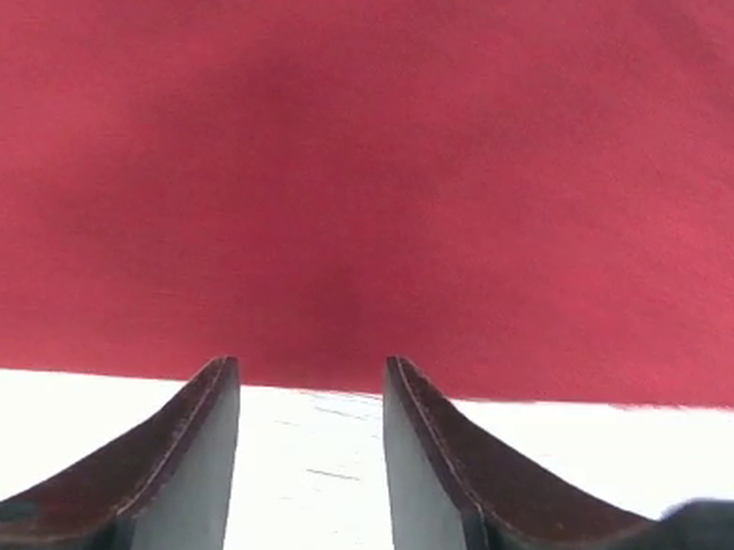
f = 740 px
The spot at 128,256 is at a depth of 17cm.
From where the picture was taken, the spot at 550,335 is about 19cm away.
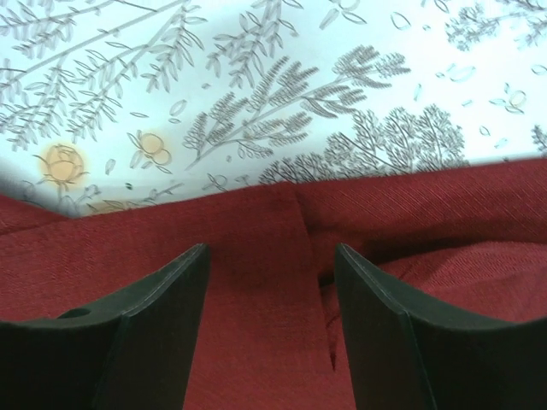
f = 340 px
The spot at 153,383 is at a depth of 8cm.
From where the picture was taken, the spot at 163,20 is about 14cm away.
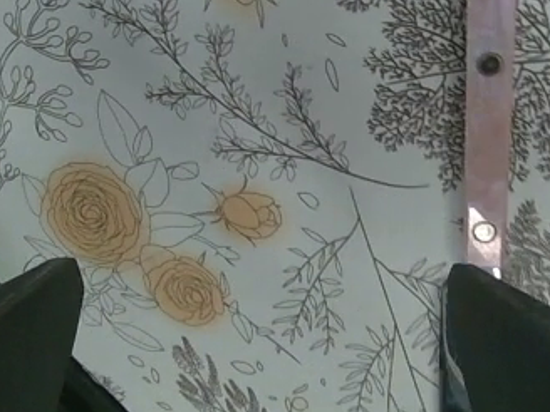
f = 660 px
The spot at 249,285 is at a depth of 22cm.
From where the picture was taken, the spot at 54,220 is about 23cm away.
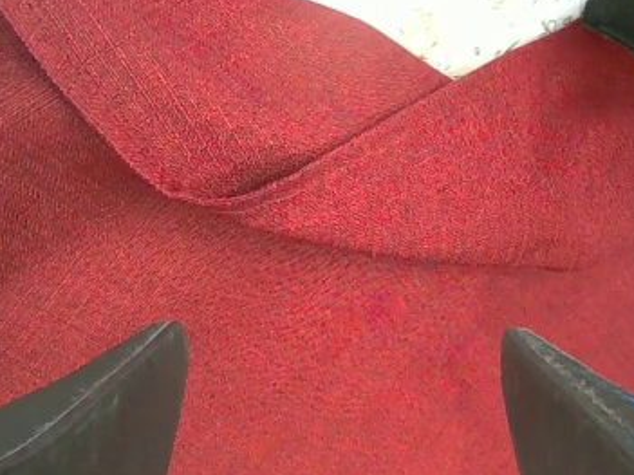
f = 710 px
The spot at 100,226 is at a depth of 22cm.
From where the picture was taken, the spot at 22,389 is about 22cm away.
